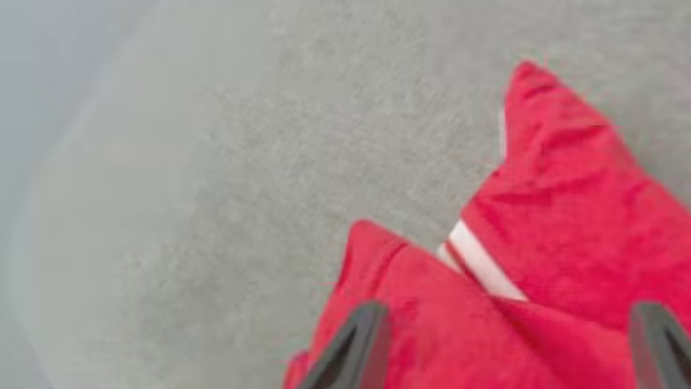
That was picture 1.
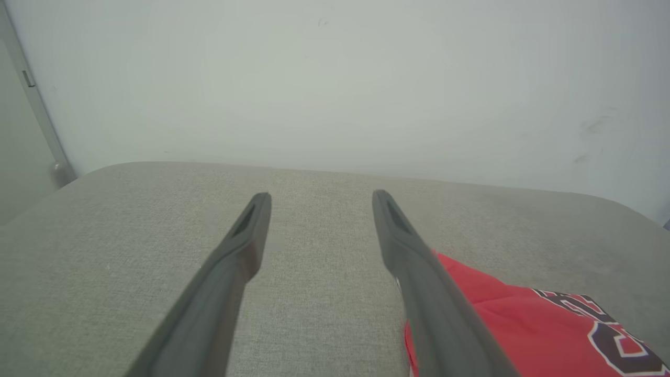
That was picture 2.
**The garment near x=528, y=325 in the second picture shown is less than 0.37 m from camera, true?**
yes

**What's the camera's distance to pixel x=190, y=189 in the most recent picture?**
about 0.392 m

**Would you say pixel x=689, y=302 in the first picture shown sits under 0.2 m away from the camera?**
yes

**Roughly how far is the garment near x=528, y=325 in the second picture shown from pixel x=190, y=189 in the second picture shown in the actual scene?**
about 0.444 m

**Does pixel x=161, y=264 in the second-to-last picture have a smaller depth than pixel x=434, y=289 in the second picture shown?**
no

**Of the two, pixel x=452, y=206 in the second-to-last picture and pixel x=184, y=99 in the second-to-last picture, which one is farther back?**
pixel x=184, y=99 in the second-to-last picture

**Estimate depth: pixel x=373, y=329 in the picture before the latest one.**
about 0.100 m

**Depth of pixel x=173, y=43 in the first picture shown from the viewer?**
about 0.479 m

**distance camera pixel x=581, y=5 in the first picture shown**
about 0.236 m

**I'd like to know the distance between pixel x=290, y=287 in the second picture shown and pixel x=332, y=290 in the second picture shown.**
about 0.042 m

